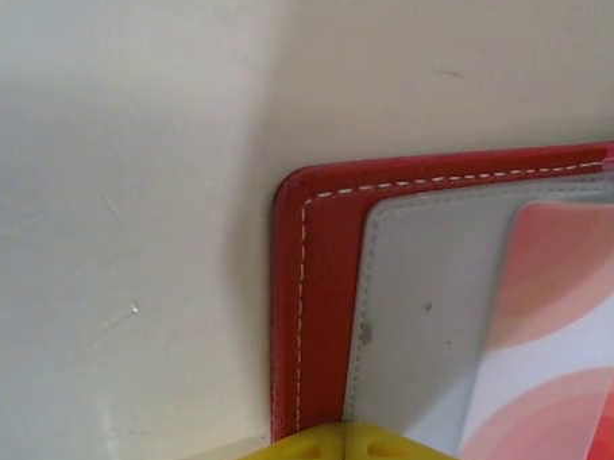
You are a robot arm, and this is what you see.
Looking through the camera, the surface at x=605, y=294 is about 91 mm away.
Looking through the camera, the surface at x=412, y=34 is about 68 mm away.
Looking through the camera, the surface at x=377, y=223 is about 74 mm away.
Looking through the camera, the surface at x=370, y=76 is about 67 mm away.
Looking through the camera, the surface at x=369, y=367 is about 85 mm away.
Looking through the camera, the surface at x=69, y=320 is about 62 mm away.
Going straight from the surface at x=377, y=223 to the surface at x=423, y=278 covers 14 mm.
